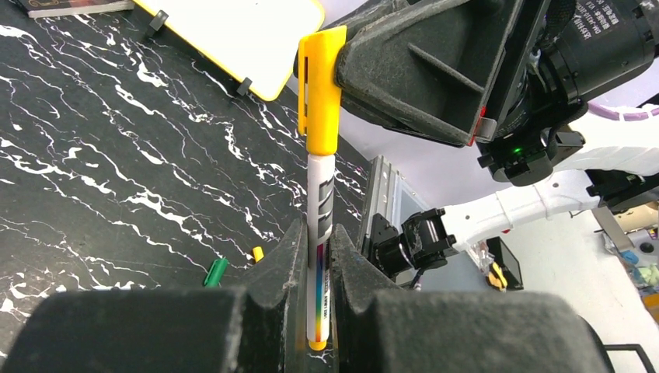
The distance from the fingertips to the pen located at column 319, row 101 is six centimetres.
